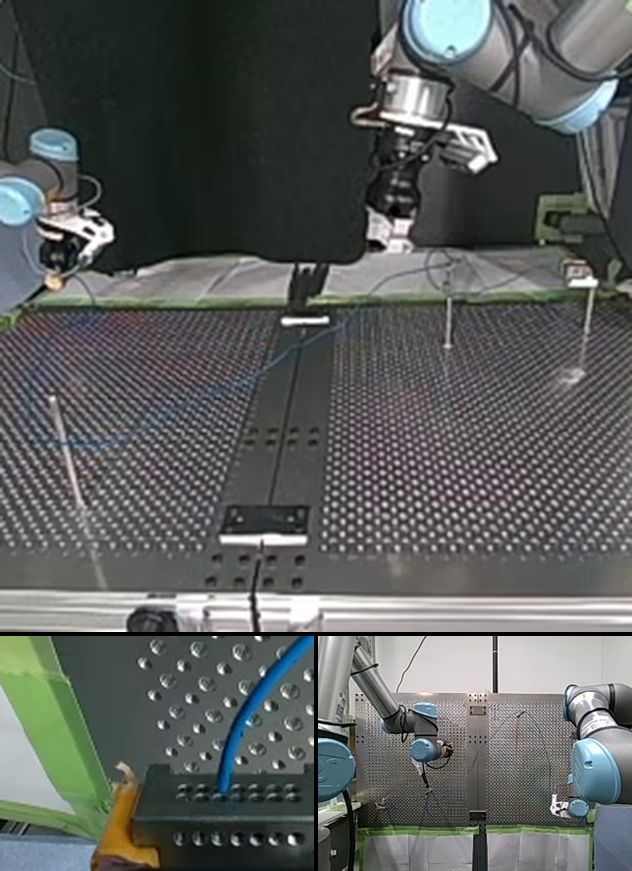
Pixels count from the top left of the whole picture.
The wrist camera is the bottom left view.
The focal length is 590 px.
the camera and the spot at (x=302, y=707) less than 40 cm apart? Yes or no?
yes

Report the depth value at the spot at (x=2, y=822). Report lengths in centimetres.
49 cm

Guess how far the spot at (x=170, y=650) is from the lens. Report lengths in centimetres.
28 cm

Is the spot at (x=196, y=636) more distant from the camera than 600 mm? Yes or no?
no

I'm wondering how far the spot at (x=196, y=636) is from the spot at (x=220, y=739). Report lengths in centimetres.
7 cm

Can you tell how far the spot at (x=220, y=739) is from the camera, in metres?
0.31 m

